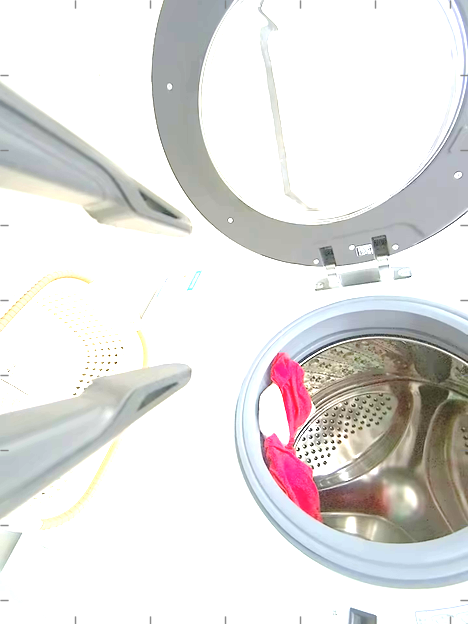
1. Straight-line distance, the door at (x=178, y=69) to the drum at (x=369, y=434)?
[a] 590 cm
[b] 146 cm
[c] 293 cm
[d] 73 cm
[d] 73 cm
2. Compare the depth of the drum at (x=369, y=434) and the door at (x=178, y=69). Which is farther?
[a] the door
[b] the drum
[b] the drum
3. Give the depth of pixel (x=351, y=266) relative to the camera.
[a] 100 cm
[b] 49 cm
[b] 49 cm
